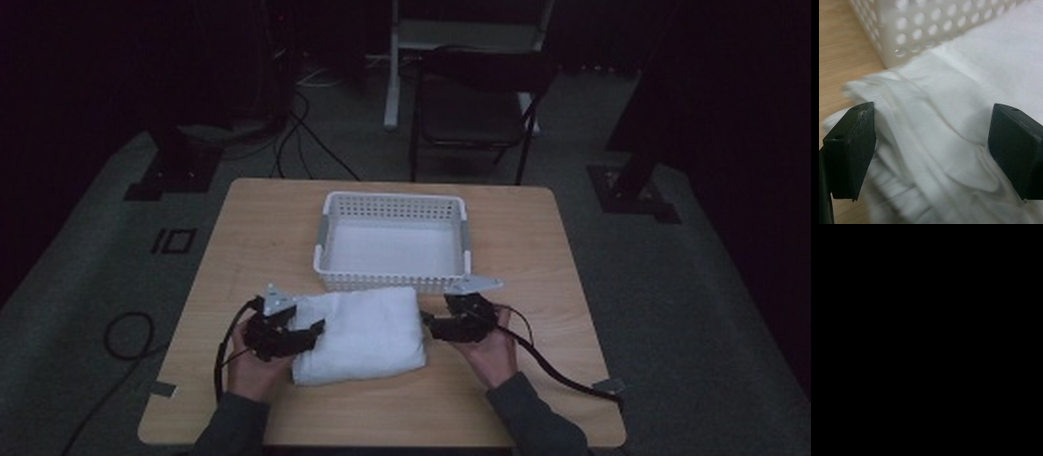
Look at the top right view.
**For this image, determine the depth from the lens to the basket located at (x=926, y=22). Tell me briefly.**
16.3 centimetres or so.

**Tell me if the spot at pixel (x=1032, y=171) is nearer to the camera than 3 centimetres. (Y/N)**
N

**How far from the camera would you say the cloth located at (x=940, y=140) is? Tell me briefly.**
Looks like 13.9 centimetres.

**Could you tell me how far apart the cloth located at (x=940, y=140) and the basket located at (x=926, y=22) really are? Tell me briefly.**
~9.5 centimetres

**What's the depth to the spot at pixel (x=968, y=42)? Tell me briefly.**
It's about 19.4 centimetres away.

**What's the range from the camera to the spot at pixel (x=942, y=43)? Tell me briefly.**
Roughly 19.2 centimetres from the viewpoint.

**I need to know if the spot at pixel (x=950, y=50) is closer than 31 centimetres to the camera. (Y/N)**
Y

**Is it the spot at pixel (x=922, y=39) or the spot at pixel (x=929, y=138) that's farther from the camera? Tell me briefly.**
It would be the spot at pixel (x=922, y=39).

